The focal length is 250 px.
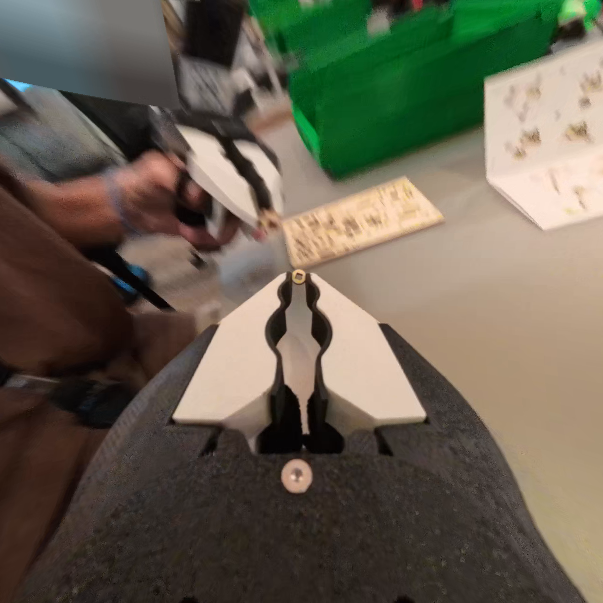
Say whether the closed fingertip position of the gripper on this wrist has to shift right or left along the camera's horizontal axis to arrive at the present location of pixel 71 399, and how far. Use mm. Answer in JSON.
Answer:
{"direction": "left", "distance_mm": 193}

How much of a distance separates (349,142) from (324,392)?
0.352m

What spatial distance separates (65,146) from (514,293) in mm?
4609

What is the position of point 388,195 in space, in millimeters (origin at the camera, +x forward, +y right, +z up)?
(312, 107, 131)

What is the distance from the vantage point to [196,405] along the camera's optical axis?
6.7 cm

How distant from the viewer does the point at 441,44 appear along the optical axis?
426mm

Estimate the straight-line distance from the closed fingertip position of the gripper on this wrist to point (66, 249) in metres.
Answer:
0.245

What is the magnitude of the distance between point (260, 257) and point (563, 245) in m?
0.288

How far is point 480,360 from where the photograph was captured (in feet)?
0.567

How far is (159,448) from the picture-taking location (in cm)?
5.8

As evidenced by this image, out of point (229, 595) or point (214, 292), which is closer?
point (229, 595)

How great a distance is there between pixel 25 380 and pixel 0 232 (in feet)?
0.392

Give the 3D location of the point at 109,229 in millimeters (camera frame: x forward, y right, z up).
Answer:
(287, -218, 82)

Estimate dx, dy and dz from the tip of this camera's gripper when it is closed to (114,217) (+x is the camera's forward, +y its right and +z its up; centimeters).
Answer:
(12.5, -20.4, 7.7)

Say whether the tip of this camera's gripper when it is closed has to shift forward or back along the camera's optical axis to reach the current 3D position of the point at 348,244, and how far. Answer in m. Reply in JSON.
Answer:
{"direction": "forward", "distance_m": 0.126}

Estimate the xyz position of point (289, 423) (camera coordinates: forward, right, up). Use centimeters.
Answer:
(18.0, -0.9, -8.7)

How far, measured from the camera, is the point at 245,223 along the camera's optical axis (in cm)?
22.2

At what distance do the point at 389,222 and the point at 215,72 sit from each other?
209mm

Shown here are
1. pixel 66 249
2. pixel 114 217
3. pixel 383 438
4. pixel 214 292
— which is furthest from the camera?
pixel 214 292

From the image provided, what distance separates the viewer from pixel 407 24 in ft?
1.330

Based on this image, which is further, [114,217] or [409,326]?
[114,217]

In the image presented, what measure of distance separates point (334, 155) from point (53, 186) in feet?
1.069

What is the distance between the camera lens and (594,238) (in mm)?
202

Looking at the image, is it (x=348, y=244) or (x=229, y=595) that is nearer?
(x=229, y=595)

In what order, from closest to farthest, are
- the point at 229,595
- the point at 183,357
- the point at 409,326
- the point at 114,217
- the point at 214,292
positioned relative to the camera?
the point at 229,595 → the point at 183,357 → the point at 409,326 → the point at 114,217 → the point at 214,292

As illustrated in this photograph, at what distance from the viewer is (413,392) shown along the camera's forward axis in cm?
7.0

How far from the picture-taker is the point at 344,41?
2.755 ft
